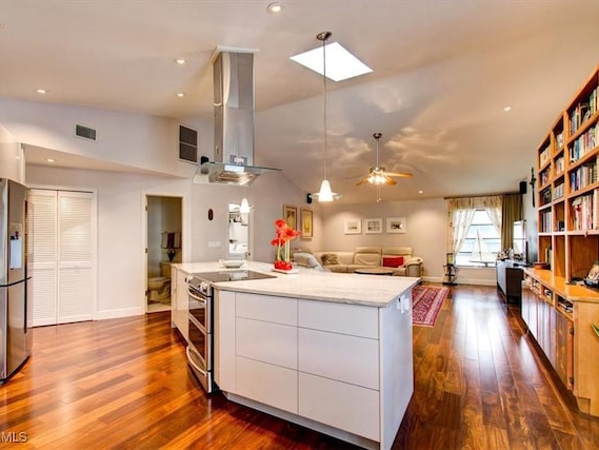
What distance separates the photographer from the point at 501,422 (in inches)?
88.5

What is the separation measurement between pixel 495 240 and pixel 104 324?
8.52 meters

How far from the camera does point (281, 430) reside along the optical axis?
213 centimetres

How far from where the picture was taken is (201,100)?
13.3 feet

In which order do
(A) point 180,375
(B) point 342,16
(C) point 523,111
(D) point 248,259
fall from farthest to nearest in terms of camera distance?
1. (D) point 248,259
2. (C) point 523,111
3. (A) point 180,375
4. (B) point 342,16

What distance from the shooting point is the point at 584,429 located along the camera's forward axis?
85.7 inches

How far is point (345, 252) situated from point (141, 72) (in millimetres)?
7712

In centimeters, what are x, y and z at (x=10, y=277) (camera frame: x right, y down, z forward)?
(-257, 47, 288)

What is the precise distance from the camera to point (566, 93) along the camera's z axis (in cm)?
420

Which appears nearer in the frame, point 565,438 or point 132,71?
point 565,438

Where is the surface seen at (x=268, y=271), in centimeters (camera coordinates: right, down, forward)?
(-33, 50, 356)

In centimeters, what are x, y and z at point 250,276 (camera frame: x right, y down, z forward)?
(-46, 47, 302)

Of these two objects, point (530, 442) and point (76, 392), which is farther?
point (76, 392)

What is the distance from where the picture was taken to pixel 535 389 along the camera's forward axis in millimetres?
2732

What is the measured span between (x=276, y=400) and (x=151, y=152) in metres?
4.00

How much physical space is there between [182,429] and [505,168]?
7.00m

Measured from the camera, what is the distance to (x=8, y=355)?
287 centimetres

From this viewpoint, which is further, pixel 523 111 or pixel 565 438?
pixel 523 111

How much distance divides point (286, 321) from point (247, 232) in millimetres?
4773

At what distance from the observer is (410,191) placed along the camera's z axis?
27.9 ft

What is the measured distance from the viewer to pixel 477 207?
8.43m

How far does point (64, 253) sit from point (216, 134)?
3.11 metres

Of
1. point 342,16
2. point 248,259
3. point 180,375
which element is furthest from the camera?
point 248,259
